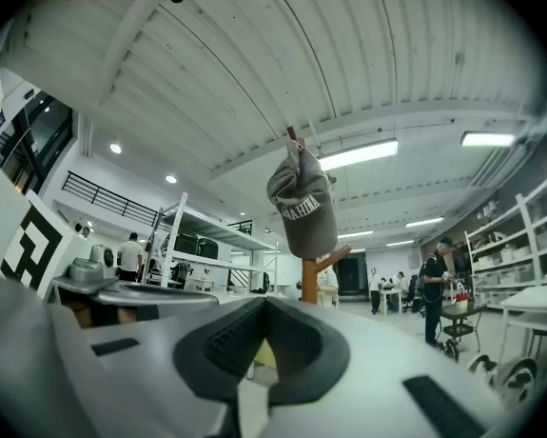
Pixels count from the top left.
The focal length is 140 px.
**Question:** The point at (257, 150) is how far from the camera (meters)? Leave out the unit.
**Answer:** 1.8

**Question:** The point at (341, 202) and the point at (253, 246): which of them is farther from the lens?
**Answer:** point at (341, 202)

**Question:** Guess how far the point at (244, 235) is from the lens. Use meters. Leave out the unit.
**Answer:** 1.9

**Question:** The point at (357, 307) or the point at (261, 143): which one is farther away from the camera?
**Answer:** point at (357, 307)

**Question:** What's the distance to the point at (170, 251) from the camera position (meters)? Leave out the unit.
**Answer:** 1.0

